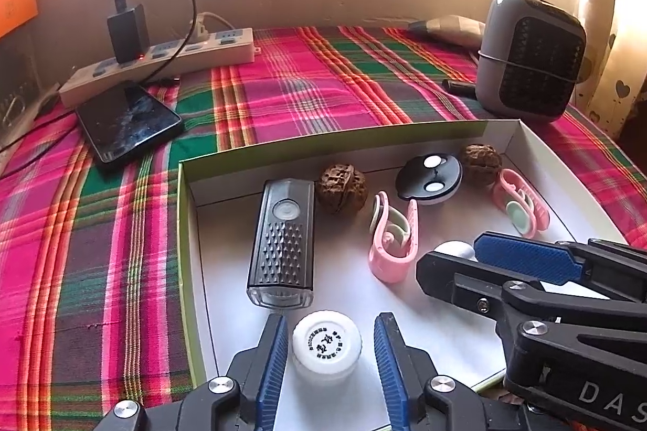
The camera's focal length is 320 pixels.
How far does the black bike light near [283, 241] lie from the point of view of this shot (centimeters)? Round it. The camera is 14 centimeters from the black bike light near [283, 241].
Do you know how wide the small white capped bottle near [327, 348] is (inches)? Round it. Around 1 inch across.
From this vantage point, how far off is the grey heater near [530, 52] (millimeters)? I'd say 221 millimeters.
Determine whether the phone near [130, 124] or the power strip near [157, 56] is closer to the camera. The phone is closest.
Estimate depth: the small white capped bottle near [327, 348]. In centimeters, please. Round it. Its depth is about 12 centimeters.
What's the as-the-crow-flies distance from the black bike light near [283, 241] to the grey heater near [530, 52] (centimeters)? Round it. Straight line: 28 centimeters.
